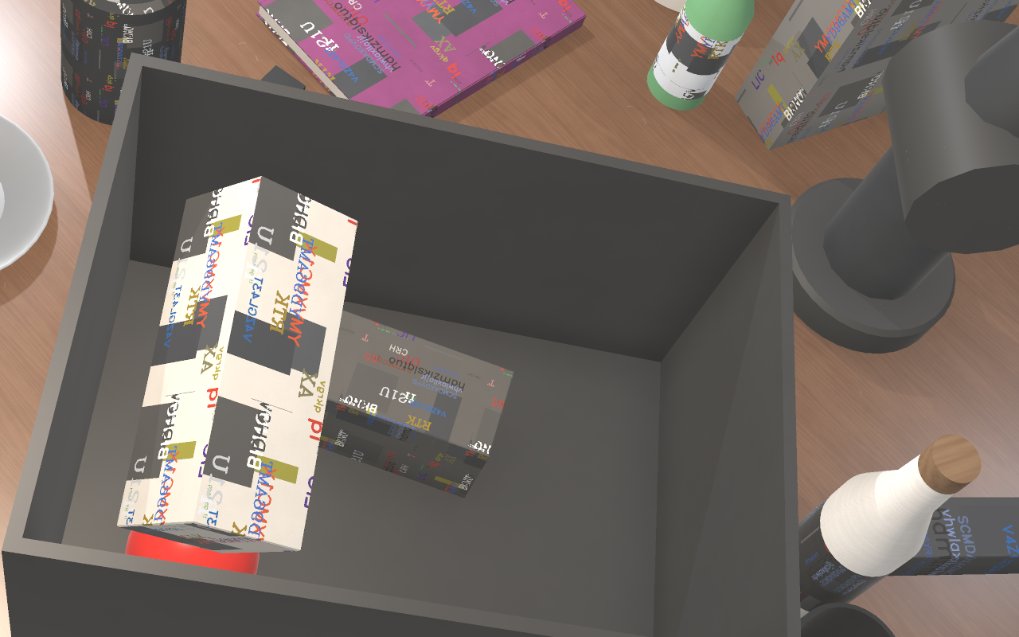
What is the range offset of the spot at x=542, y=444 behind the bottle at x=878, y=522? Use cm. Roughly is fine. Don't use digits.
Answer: Fifteen centimetres
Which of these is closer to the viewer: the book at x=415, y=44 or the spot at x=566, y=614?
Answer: The spot at x=566, y=614
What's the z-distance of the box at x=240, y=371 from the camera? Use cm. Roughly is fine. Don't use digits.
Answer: Eighty-one centimetres
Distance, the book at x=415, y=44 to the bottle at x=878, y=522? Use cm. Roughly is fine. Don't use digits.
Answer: Fifty-two centimetres
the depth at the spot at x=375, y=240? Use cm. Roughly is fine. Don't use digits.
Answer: Ninety-nine centimetres
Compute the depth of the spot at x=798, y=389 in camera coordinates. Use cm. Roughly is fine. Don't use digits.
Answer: One hundred twelve centimetres
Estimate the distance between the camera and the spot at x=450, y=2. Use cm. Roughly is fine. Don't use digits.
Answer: One hundred twenty centimetres
